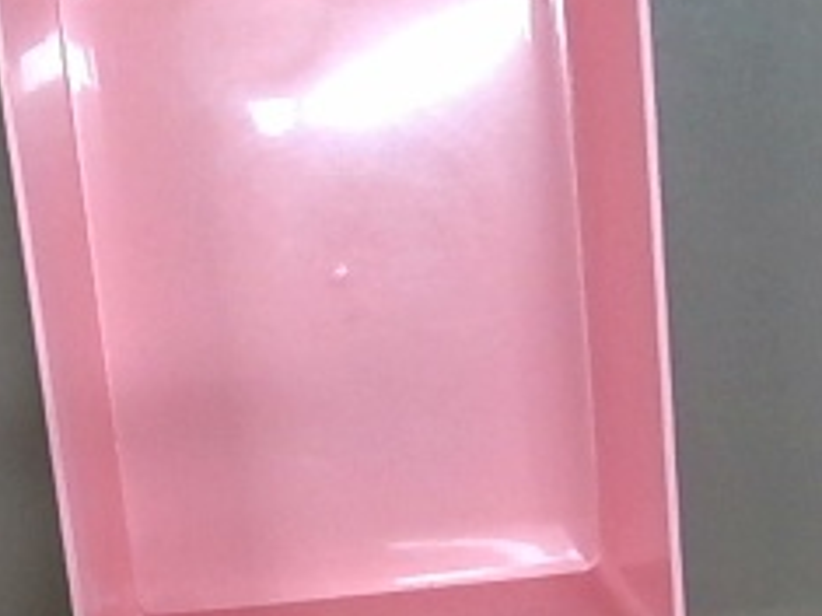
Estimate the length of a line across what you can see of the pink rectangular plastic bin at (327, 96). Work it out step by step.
Real span ≈ 24.2 cm
Edge pixels: (37, 309), (659, 237)
Apparent span = √((659 − 37)² + (309 − 237)²) = 626 px
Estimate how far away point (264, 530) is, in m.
0.631
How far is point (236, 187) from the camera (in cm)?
60.1
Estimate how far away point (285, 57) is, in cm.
58.9
